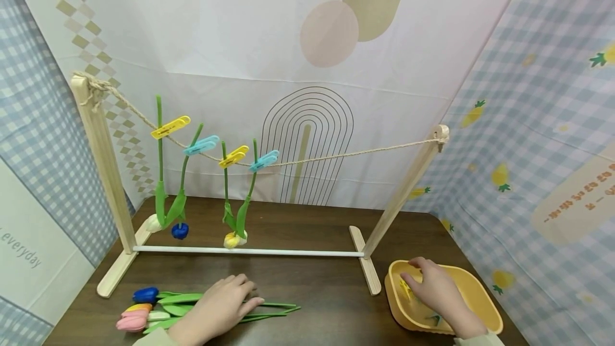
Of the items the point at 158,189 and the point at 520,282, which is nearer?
the point at 158,189

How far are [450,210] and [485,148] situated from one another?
0.25 metres

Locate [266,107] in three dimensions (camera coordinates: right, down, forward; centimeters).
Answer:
(-9.0, -16.7, 52.8)

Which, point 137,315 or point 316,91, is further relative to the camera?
point 316,91

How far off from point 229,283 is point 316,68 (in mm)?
516

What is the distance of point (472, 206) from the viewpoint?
697 millimetres

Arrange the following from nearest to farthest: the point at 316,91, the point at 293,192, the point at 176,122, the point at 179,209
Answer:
1. the point at 176,122
2. the point at 179,209
3. the point at 316,91
4. the point at 293,192

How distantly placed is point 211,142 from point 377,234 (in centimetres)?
43.9

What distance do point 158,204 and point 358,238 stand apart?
20.87 inches

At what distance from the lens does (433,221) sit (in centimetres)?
82.8

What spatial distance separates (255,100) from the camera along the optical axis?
507 millimetres

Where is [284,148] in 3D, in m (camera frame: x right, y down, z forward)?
(-0.060, -0.078, 0.637)

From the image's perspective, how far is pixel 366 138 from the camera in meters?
0.64

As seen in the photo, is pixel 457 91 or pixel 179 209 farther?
pixel 457 91

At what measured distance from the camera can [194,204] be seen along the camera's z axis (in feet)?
2.39

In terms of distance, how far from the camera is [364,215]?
0.80 meters

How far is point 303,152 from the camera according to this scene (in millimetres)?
653

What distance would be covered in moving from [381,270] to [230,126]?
1.854 feet

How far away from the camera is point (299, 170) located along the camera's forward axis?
27.50 inches

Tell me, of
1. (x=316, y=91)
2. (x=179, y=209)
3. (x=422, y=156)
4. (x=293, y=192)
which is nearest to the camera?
(x=422, y=156)

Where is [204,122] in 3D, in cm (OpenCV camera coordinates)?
(-22.3, -12.5, 50.6)

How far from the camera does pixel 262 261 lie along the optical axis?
1.940 feet

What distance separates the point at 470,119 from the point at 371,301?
58.1 cm
